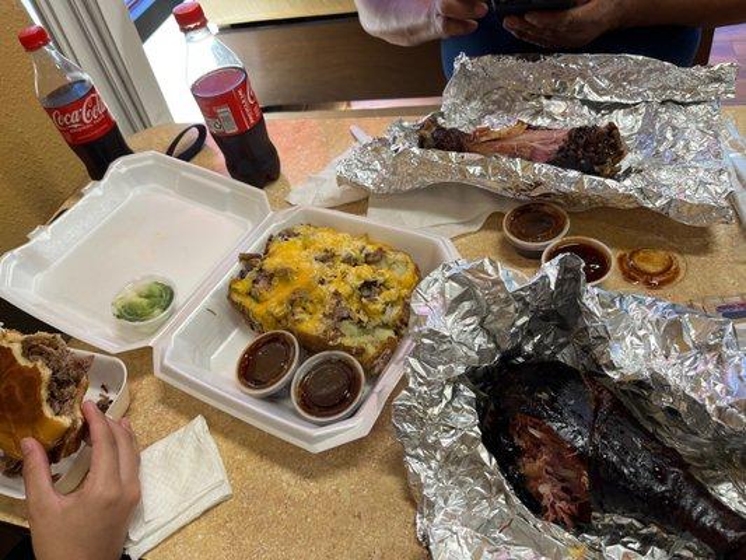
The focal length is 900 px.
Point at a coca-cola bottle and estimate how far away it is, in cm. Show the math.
Location: (73, 104)
Edges: (27, 28), (109, 163)
Size in pixels = √((109 - 27)² + (163 - 28)²) = 158 px
True size ≈ 16.5 cm
Distance = focal length · true size / size in pixels = 900 · 16.5 / 158 = 94.0 cm
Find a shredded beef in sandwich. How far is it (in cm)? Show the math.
Location: (58, 367)
Edges: (41, 333), (72, 403)
Size in pixels = √((72 - 41)² + (403 - 333)²) = 77 px
True size ≈ 6.4 cm
Distance = focal length · true size / size in pixels = 900 · 6.4 / 77 = 74.8 cm
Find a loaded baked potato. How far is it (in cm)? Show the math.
Location: (329, 291)
Edges: (240, 273), (407, 308)
Size in pixels = √((407 - 240)² + (308 - 273)²) = 171 px
True size ≈ 15.2 cm
Distance = focal length · true size / size in pixels = 900 · 15.2 / 171 = 80.0 cm
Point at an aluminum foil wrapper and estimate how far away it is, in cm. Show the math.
Location: (573, 100)
Edges: (338, 167), (721, 133)
Size in pixels = √((721 - 338)² + (167 - 133)²) = 385 px
True size ≈ 38.0 cm
Distance = focal length · true size / size in pixels = 900 · 38.0 / 385 = 88.8 cm
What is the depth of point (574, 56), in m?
0.933
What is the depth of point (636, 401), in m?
0.680
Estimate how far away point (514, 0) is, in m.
0.869
